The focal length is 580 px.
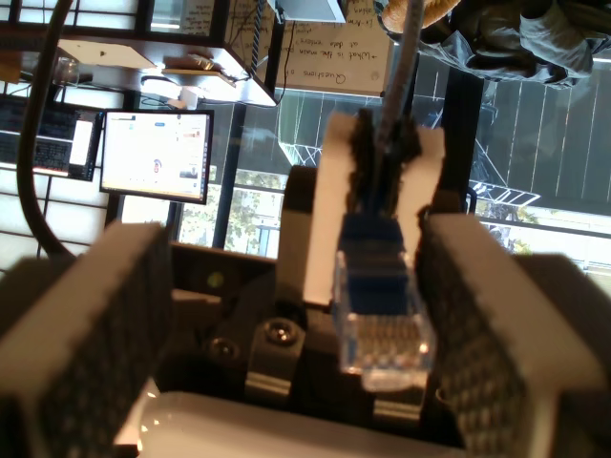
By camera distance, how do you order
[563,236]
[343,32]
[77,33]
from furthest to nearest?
[563,236] → [343,32] → [77,33]

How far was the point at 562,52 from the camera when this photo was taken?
1.897 meters

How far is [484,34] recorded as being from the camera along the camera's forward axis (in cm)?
192.9

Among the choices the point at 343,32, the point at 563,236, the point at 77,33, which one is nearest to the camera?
the point at 77,33

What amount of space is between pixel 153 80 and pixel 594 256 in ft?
8.742

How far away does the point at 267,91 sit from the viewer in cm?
216.6

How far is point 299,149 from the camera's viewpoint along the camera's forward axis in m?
3.372

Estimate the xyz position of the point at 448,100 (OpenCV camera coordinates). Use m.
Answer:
(0.649, -0.591, 2.613)

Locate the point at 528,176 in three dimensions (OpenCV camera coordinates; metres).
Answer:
(1.295, -0.321, 3.364)

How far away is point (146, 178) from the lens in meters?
2.265

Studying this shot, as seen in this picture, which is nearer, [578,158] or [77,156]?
[77,156]

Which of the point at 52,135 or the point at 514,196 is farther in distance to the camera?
the point at 514,196

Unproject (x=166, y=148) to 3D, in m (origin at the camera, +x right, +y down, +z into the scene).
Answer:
(-0.521, -0.322, 2.224)

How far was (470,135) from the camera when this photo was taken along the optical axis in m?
2.594

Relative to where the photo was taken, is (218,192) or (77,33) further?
(218,192)

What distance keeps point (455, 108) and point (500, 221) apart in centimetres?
107.2

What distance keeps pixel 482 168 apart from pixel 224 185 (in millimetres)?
1476

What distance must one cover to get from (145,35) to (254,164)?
1.615 metres

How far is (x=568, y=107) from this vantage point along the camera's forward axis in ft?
10.888

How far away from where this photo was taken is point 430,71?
9.295 ft

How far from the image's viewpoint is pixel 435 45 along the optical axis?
6.528 feet

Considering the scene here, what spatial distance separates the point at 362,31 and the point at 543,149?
147.5cm

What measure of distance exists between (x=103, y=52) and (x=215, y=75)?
36.0 cm
